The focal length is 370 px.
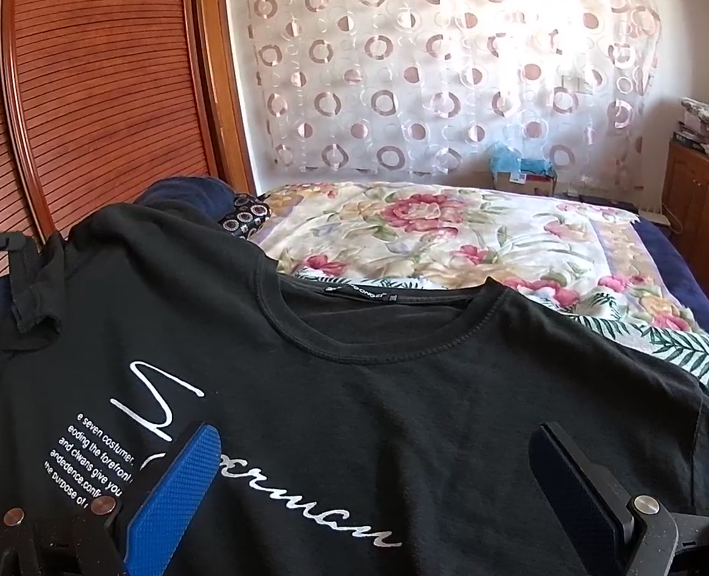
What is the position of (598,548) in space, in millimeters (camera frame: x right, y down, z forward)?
(54, 57, 55)

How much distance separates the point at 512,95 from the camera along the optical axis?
162.6cm

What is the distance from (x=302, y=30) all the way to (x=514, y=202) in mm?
1646

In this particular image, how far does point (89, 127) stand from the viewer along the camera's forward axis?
0.698 meters

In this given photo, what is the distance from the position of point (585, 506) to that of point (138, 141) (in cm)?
112.8

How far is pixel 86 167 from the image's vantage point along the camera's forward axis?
718 millimetres

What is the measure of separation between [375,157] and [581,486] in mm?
2116

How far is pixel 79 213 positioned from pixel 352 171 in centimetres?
161.5

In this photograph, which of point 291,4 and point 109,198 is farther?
point 291,4

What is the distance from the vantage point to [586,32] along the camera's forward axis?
129.1 centimetres

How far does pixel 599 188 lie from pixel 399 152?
43.65 inches

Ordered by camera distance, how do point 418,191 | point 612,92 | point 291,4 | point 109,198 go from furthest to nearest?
point 291,4 → point 612,92 → point 418,191 → point 109,198

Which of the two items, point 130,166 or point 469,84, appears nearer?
point 130,166

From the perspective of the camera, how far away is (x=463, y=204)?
3.031ft

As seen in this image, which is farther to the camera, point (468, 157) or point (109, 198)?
point (468, 157)

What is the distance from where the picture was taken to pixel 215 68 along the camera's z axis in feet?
3.616

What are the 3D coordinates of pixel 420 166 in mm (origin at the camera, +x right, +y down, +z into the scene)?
(353, -666, 1977)

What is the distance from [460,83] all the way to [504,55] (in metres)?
0.286

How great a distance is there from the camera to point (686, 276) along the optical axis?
555mm

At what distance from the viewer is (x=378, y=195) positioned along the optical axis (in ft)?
3.370

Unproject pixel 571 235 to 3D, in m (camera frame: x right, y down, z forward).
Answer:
(0.468, -0.123, 0.724)

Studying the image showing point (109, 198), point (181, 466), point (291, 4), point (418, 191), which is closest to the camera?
point (181, 466)

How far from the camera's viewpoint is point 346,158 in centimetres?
209.2
